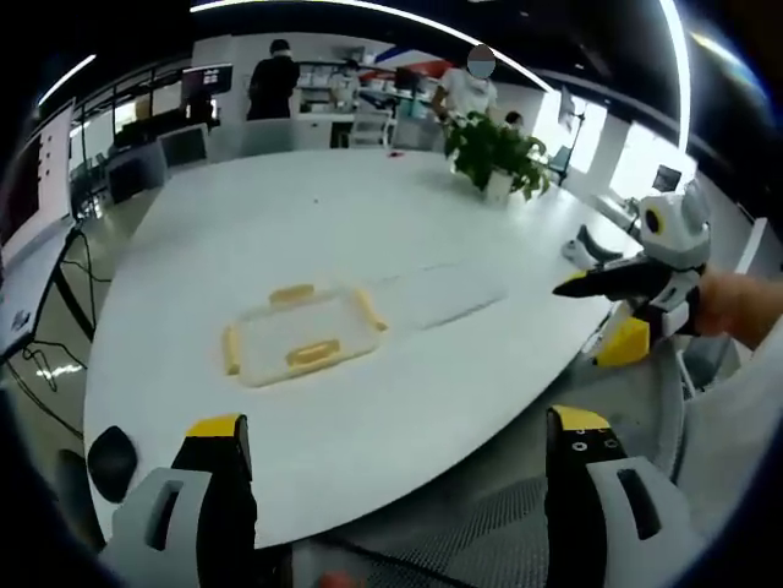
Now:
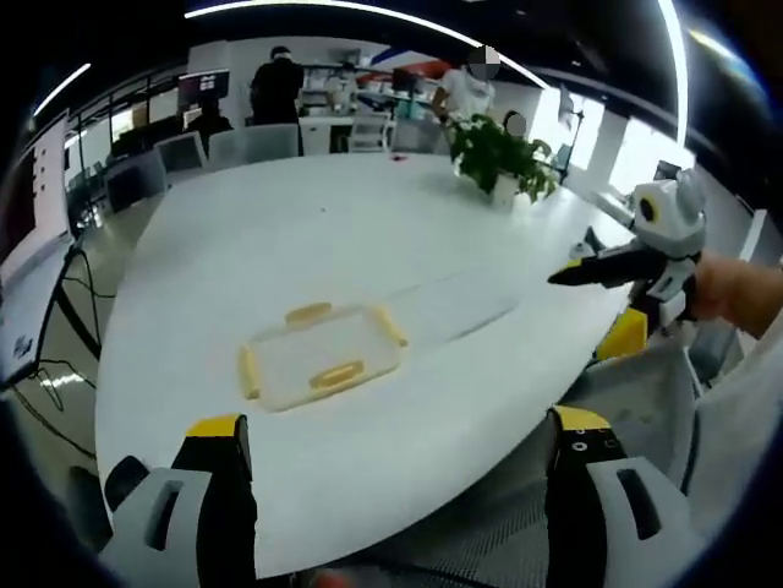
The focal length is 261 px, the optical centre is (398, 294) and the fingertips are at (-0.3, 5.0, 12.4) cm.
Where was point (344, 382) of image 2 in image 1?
[320, 361]
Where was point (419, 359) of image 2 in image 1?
[397, 343]
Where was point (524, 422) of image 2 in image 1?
[506, 411]
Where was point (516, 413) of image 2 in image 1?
[499, 404]
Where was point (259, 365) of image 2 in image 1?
[241, 343]
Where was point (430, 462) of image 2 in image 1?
[406, 444]
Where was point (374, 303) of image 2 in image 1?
[357, 288]
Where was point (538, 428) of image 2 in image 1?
[521, 419]
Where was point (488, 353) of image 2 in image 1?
[471, 341]
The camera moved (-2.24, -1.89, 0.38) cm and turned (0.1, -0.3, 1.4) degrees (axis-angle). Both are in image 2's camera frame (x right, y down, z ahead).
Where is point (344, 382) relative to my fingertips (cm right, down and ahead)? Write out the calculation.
In image 1: (320, 361)
Lens distortion: small
Without the rotation = (320, 361) rotated by (-0.1, 0.3, -1.4) degrees = (323, 363)
Shift in x = 323 − 344 = -21 px
Pixels from centre = 323 − 398 = -75 px
Depth = (focal length × move right − pixels from centre × move ahead) / shift = (261 × (-2.24) − (-75) × 0.38) / (-21) = (-584.64 − (-28.5)) / (-21) = -556.14 / (-21) = 26.5 cm
Right of the camera ≈ -5.8 cm
Down from the camera ≈ 9.5 cm
From the fingertips = (right, down, depth) − fingertips = (-5.8, 9.5, 26.5) − (-0.3, 5.0, 12.4) = (-5.5, 4.5, 14.1) cm
Between the fingers? no
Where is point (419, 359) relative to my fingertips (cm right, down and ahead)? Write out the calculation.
In image 1: (397, 343)
Lens distortion: small
Without the rotation = (397, 343) rotated by (-0.1, 0.3, -1.4) degrees = (400, 343)
Shift in x = 400 − 419 = -19 px
Pixels from centre = 400 − 398 = 2 px
Depth = (focal length × move right − pixels from centre × move ahead) / shift = (261 × (-2.24) − 2 × 0.38) / (-19) = (-584.64 − 0.76) / (-19) = -585.4 / (-19) = 30.8 cm
Right of the camera = (x − centre x) × depth / focal length = (419 − 398) × 30.8 / 261 = 2.5 cm
Down from the camera = (y − centre y) × depth / focal length = (359 − 294) × 30.8 / 261 = 7.7 cm
From the fingertips = (right, down, depth) − fingertips = (2.5, 7.7, 30.8) − (-0.3, 5.0, 12.4) = (2.8, 2.7, 18.4) cm
Between the fingers? no
